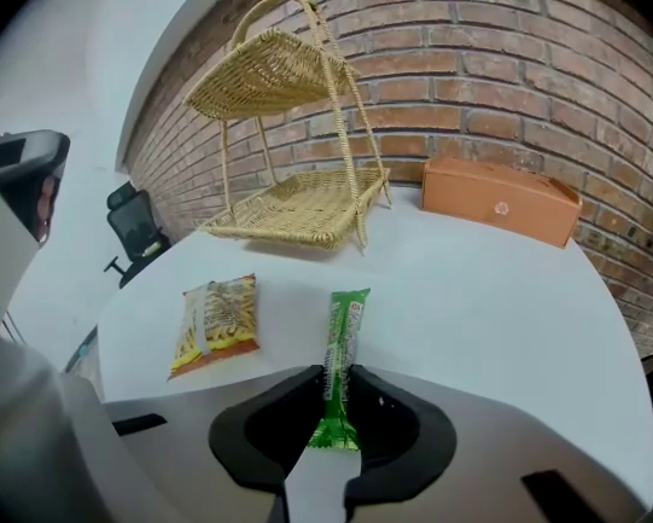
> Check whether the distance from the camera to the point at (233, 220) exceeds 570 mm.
no
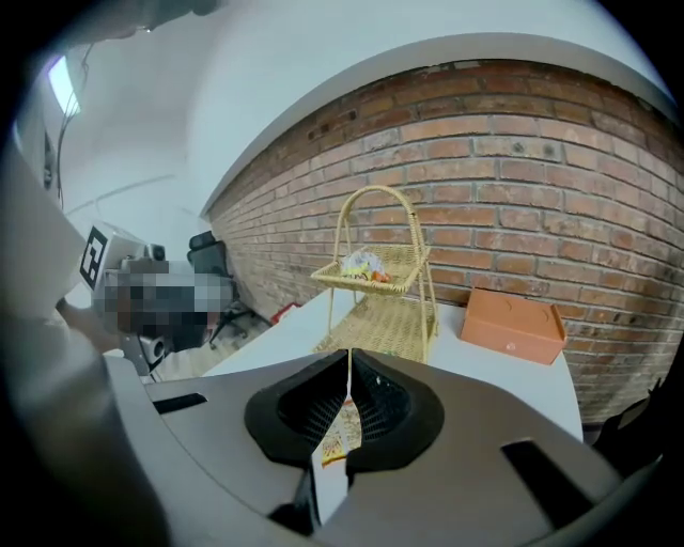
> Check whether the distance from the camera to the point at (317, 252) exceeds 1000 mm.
no
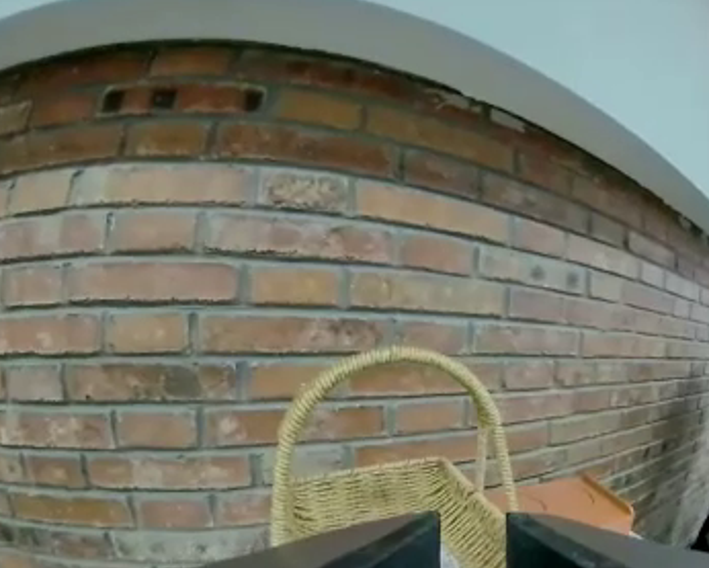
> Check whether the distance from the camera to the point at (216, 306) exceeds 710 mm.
no
